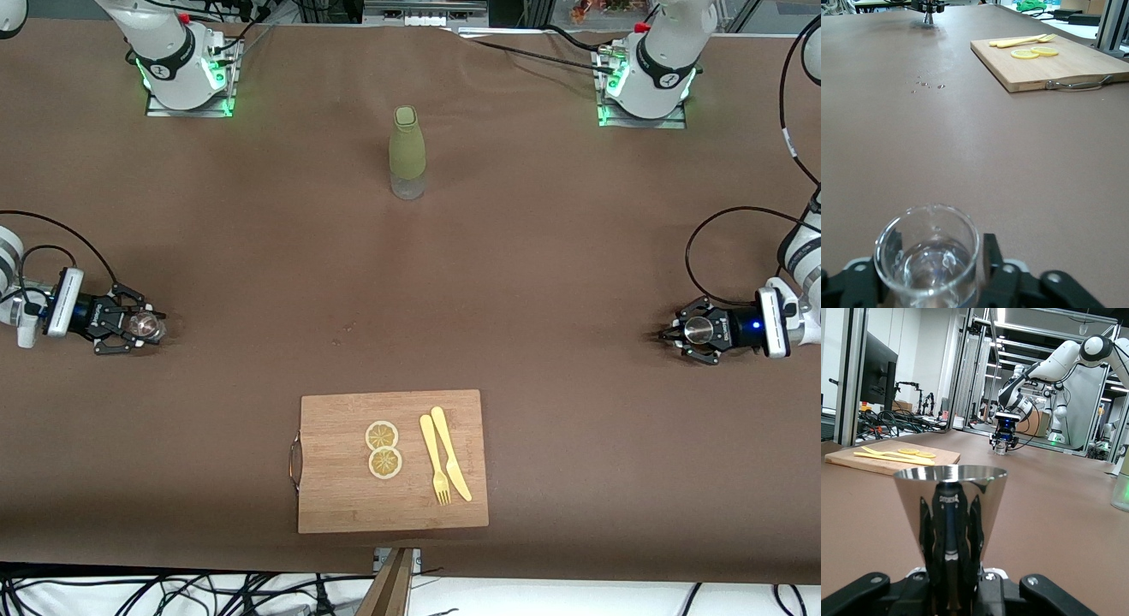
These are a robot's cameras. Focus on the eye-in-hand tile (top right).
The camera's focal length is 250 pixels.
[request] Tell me the along-axis distance from the gripper's tips to the wooden cutting board near <1060, 64>. I need it in metres.
[reply] The wooden cutting board near <1060, 64> is 0.311 metres ahead.
[request] Tell me how to nudge the arm so it's aiming right at the wooden cutting board near <1060, 64>. I need it in metres.
[reply] Needs 0.198 metres to the right and 0.191 metres up to point at the wooden cutting board near <1060, 64>.
